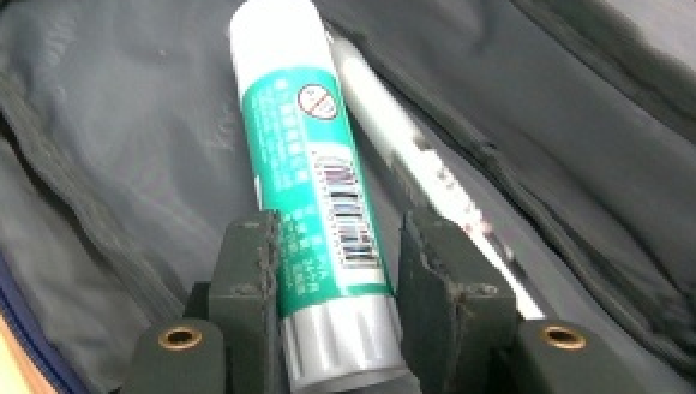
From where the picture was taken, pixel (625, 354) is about 127 millimeters away.
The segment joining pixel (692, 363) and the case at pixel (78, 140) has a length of 153 millimeters.
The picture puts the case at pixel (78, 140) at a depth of 119 millimeters.
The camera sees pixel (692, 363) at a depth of 127 millimeters.
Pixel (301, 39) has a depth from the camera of 123 millimeters.
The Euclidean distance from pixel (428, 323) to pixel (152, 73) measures 101 millimeters.
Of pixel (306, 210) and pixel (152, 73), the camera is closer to pixel (306, 210).
